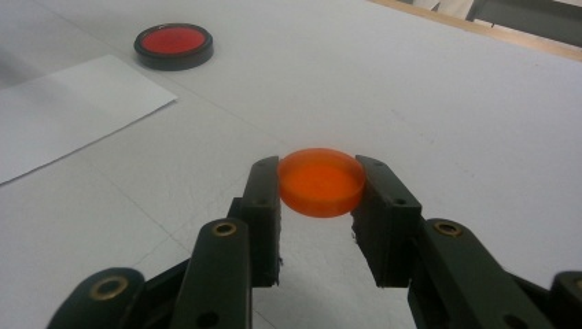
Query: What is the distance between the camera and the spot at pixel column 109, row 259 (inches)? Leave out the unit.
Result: 5.5
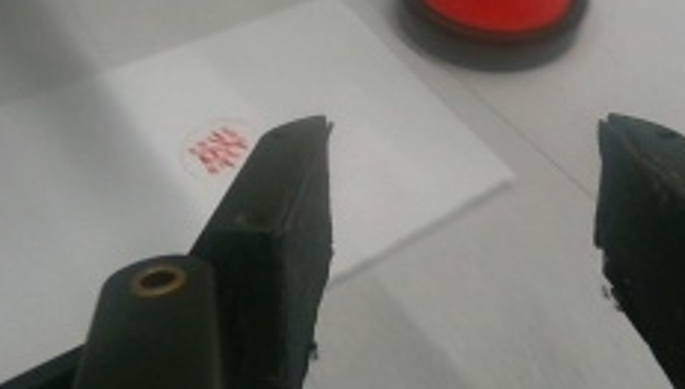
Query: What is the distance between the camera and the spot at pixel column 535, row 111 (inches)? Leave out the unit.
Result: 7.8
